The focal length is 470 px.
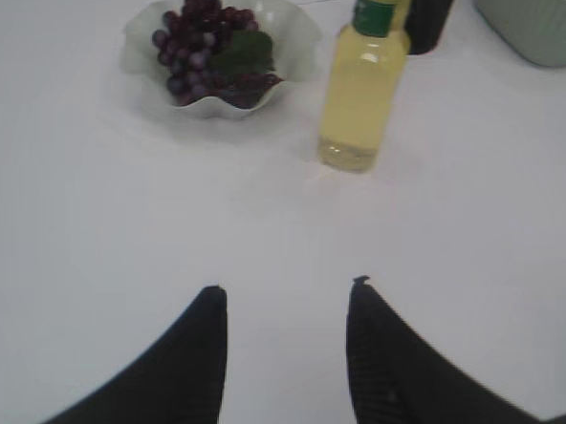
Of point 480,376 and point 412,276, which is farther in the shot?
point 412,276

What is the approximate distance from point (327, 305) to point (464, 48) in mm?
401

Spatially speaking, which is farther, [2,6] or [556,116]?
[2,6]

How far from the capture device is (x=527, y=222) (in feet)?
1.423

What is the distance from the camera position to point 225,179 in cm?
45.7

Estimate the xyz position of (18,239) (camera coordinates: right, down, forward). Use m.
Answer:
(-0.229, 0.023, 0.410)

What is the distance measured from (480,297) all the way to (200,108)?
1.001 feet

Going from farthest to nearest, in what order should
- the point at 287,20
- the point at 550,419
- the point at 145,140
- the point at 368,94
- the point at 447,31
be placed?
the point at 447,31 > the point at 287,20 > the point at 145,140 > the point at 368,94 > the point at 550,419

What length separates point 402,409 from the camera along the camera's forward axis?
7.4 cm

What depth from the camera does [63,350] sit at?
1.160 feet

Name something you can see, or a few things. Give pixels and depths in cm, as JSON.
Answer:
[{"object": "bottle", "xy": [361, 95], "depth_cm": 39.5}]

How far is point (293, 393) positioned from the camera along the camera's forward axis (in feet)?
1.112

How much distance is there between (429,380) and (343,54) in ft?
1.085

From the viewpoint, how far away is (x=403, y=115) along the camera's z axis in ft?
1.694

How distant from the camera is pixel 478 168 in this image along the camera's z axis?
47.2 centimetres

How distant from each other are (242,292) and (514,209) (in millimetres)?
264

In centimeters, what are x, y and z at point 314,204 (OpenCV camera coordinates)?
(2.9, -0.7, 44.0)

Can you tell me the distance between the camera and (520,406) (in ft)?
1.110
